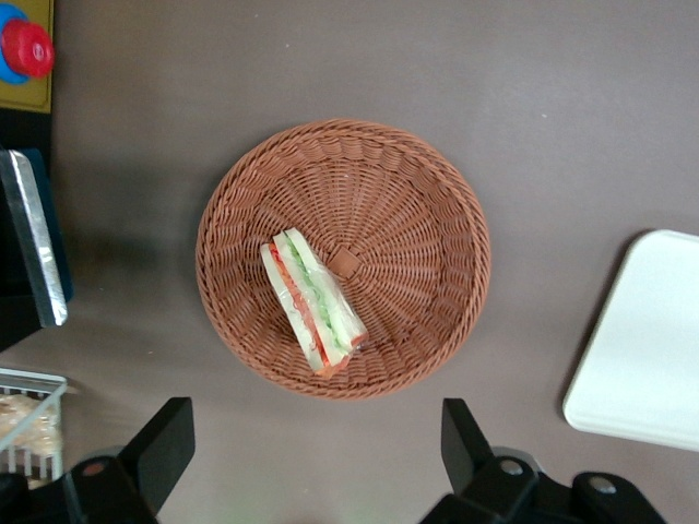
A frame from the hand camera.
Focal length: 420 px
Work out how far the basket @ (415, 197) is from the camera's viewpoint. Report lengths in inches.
Approx. 17.5 inches
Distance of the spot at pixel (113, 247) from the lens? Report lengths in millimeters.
Approx. 468 millimeters
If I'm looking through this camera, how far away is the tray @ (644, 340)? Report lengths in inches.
Approx. 20.1 inches
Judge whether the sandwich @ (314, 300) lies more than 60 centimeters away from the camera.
No
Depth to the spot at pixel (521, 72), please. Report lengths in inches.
Approx. 16.6 inches
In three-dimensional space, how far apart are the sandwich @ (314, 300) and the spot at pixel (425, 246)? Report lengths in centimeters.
Approx. 14.0 centimeters
